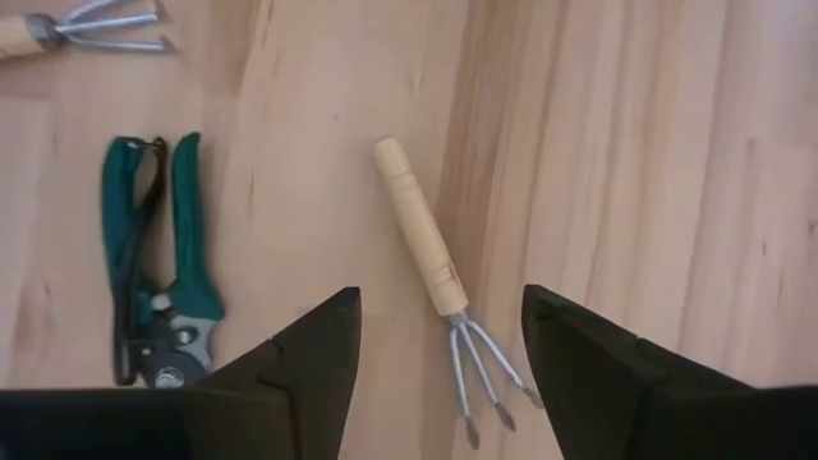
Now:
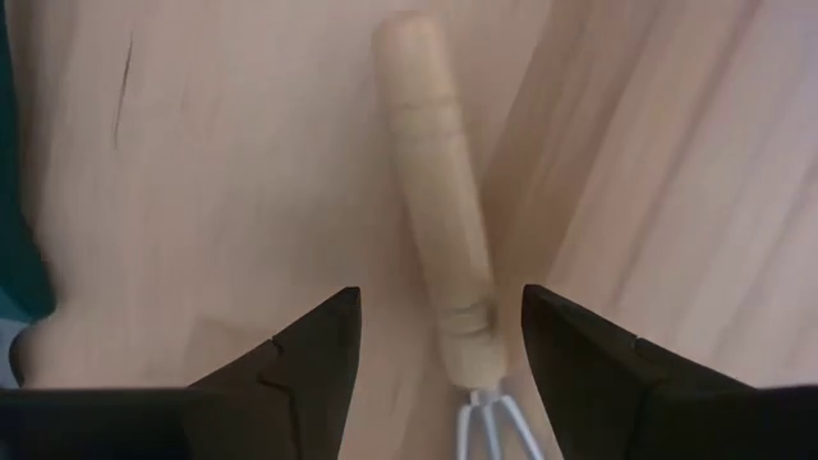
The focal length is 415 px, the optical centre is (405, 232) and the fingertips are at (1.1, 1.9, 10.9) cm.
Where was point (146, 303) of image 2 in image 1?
[271, 302]
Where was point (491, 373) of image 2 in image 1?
[458, 304]
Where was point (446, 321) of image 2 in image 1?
[429, 278]
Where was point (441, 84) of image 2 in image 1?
[403, 165]
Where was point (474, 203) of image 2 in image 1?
[431, 215]
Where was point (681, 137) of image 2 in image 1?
[533, 166]
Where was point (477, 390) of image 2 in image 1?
[452, 315]
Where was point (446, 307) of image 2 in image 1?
[427, 271]
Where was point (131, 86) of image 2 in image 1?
[255, 189]
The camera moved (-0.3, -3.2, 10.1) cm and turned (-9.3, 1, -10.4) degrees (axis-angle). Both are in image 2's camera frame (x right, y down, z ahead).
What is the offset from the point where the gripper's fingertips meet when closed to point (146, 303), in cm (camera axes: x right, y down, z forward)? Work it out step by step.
In image 1: (271, 302)
Lens distortion: small
With the camera's turn undone = (271, 302) rotated by (9.3, -1, 10.4) degrees = (260, 209)
Parallax in x = 260 − 146 = 114 px
Pixels from centre = 260 − 405 = -145 px
Depth = (focal length × move right − pixels from centre × move ahead) / parallax = (415 × (-0.3) − (-145) × 10.1) / 114 = (-124.5 − (-1464.5)) / 114 = 1340 / 114 = 11.8 cm
Right of the camera = (x − centre x) × depth / focal length = (146 − 405) × 11.8 / 415 = -7.4 cm
Down from the camera = (y − centre y) × depth / focal length = (303 − 232) × 11.8 / 415 = 2.0 cm
From the fingertips = (right, down, depth) − fingertips = (-7.4, 2.0, 11.8) − (1.1, 1.9, 10.9) = (-8.5, 0.1, 0.9) cm
Between the fingers? no
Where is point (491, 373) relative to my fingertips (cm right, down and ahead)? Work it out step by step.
In image 1: (458, 304)
Lens distortion: small
With the camera's turn undone = (458, 304) rotated by (9.3, -1, 10.4) degrees = (442, 244)
Parallax in y = 244 − 373 = -129 px
Pixels from centre = 244 − 232 = 12 px
Depth = (focal length × move down − pixels from centre × move ahead) / parallax = (415 × (-3.2) − 12 × 10.1) / (-129) = (-1328 − 121.2) / (-129) = -1449.2 / (-129) = 11.2 cm
Right of the camera = (x − centre x) × depth / focal length = (491 − 405) × 11.2 / 415 = 2.3 cm
Down from the camera = (y − centre y) × depth / focal length = (373 − 232) × 11.2 / 415 = 3.8 cm
From the fingertips = (right, down, depth) − fingertips = (2.3, 3.8, 11.2) − (1.1, 1.9, 10.9) = (1.2, 1.9, 0.3) cm
Between the fingers? no
